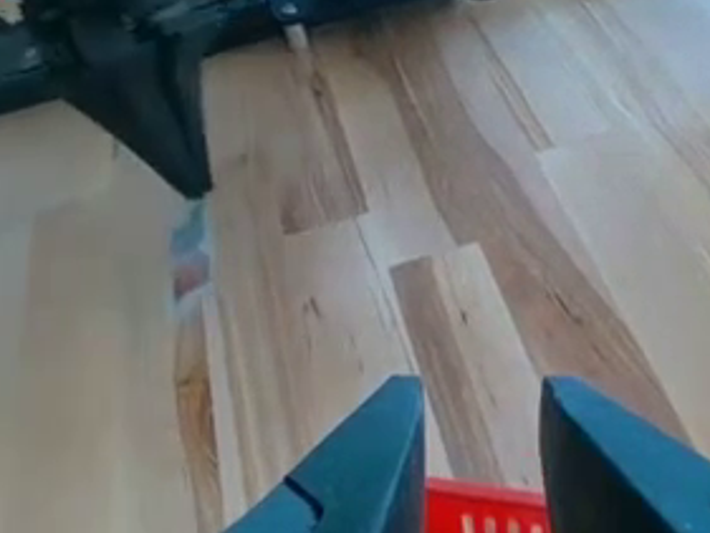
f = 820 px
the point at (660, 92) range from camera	42.6 centimeters.
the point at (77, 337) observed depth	39.7 centimeters.
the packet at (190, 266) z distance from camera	41.2 centimeters.
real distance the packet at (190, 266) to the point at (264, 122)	11.2 centimeters.
